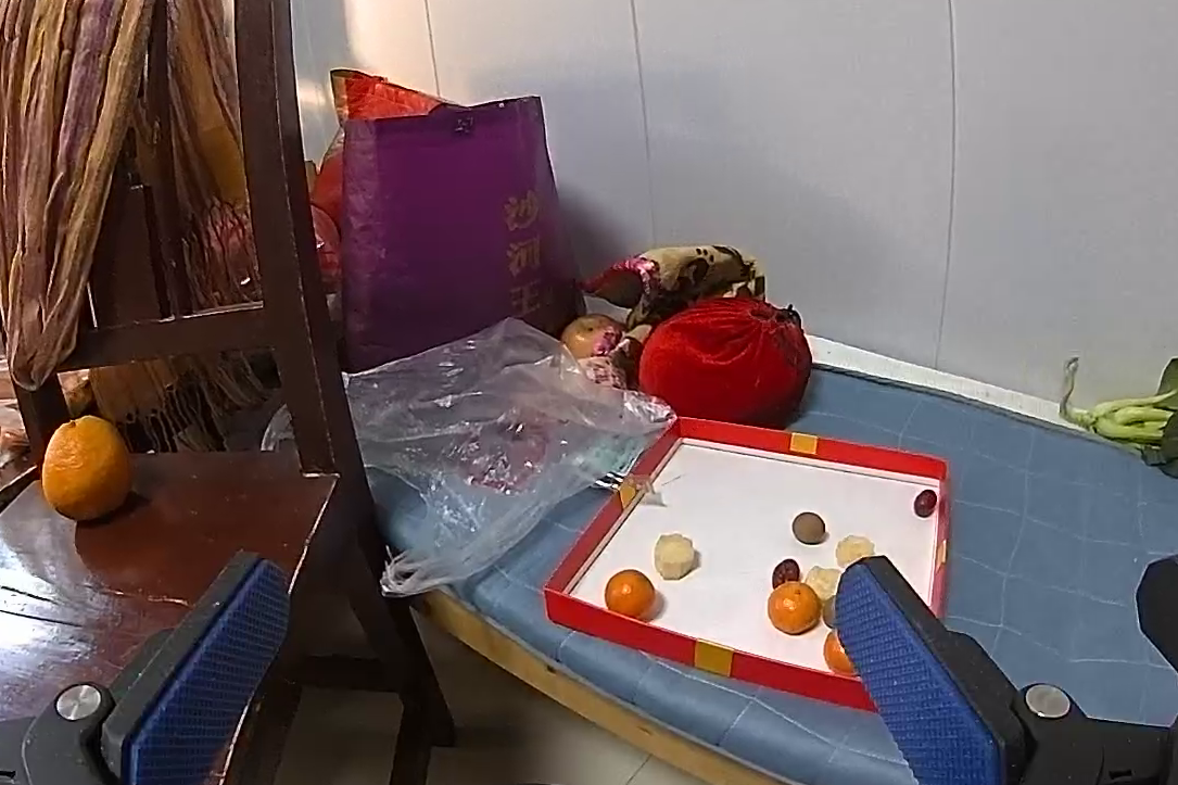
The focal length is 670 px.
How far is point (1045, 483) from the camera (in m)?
0.47
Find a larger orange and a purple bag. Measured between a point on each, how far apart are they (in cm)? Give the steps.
Larger orange: pixel (85, 470), depth ≈ 42.5 cm
Purple bag: pixel (453, 225), depth ≈ 62.8 cm
Difference across the image ≈ 34.8 cm
Depth difference = 62.8 − 42.5 = 20.3 cm
Total distance = √(difference across the image² + depth difference²) = √(34.8² + 20.3²) = 40.3 cm
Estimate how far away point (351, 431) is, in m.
0.53
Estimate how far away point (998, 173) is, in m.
0.54
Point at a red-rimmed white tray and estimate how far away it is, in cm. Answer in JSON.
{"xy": [724, 484], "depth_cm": 55.4}
